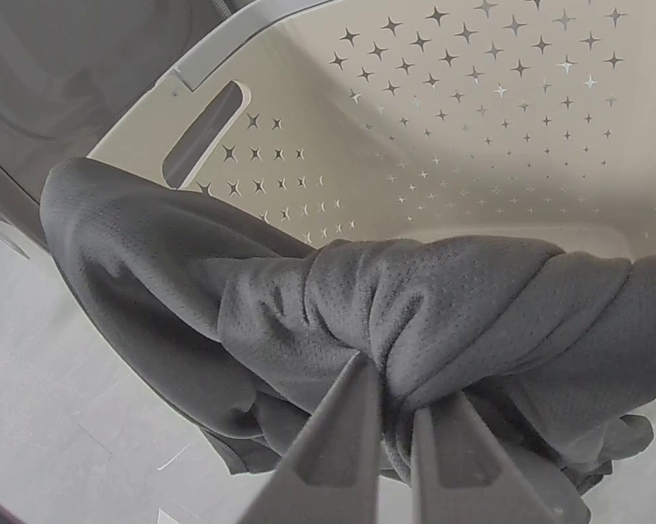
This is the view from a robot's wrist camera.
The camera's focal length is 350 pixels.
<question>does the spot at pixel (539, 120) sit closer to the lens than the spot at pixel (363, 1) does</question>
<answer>No.</answer>
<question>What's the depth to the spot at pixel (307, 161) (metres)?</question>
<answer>Estimated at 0.335 m.</answer>
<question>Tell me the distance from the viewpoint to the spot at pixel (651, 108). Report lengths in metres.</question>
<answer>Looks like 0.187 m.</answer>
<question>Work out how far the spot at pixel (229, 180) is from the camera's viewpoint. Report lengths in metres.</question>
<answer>Somewhere near 0.268 m.</answer>
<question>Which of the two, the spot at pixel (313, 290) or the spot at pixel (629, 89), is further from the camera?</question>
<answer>It would be the spot at pixel (629, 89).</answer>
